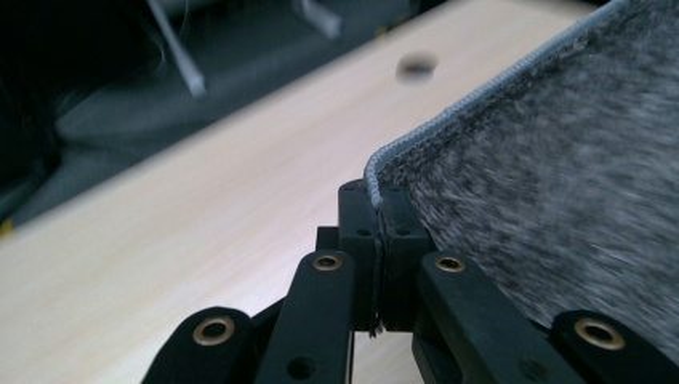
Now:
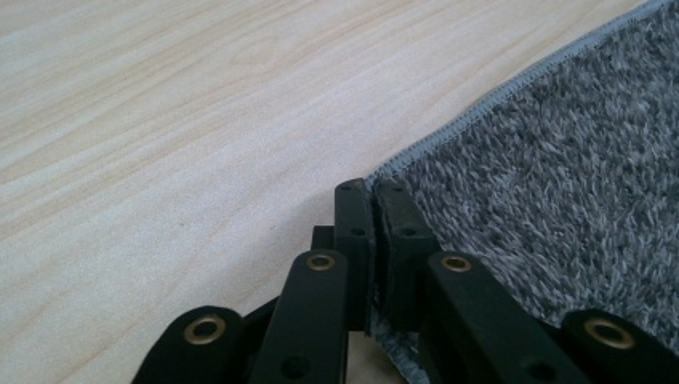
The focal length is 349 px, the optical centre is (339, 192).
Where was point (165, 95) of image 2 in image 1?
[266, 238]
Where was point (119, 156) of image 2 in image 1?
[251, 264]
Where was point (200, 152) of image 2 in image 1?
[282, 259]
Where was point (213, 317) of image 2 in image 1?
on the gripper
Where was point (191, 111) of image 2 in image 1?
[276, 243]
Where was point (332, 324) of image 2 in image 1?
on the gripper
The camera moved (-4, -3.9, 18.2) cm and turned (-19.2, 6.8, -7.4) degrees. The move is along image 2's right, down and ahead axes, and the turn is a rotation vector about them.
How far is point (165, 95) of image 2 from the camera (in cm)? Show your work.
Match in image 1: (266, 238)
Lens distortion: small
Corrected for the turn = (266, 238) rotated by (19.2, -6.8, 7.4) degrees = (222, 106)
Shift in x = 222 - 165 = 57 px
Pixels from centre = 222 - 339 = -117 px
Depth = (focal length * move right - pixels from centre * move ahead) / shift = (349 * (-4) - (-117) * 18.2) / 57 = (-1396 - (-2129.4)) / 57 = 733.4 / 57 = 12.9 cm
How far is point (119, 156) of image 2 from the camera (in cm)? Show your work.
Match in image 1: (251, 264)
Lens distortion: small
Corrected for the turn = (251, 264) rotated by (19.2, -6.8, 7.4) degrees = (205, 131)
Shift in x = 205 - 119 = 86 px
Pixels from centre = 205 - 339 = -134 px
Depth = (focal length * move right - pixels from centre * move ahead) / shift = (349 * (-4) - (-134) * 18.2) / 86 = (-1396 - (-2438.8)) / 86 = 1042.8 / 86 = 12.1 cm
